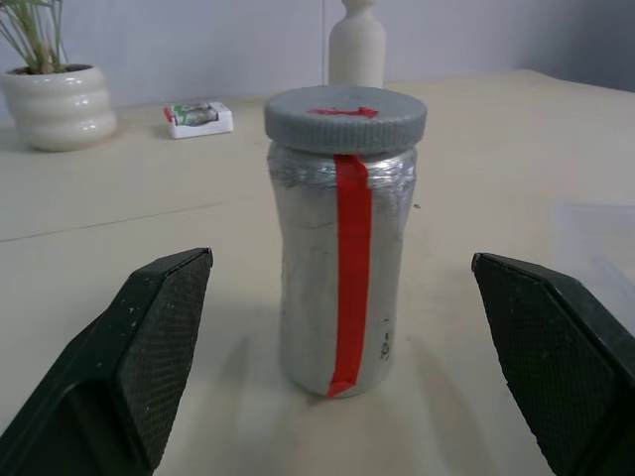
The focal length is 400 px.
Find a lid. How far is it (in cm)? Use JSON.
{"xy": [327, 119], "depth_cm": 8.9}
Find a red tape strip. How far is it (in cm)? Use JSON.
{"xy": [353, 192], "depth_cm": 9.4}
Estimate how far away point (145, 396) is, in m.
0.063
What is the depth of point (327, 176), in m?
0.093
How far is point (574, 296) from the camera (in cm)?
7.0
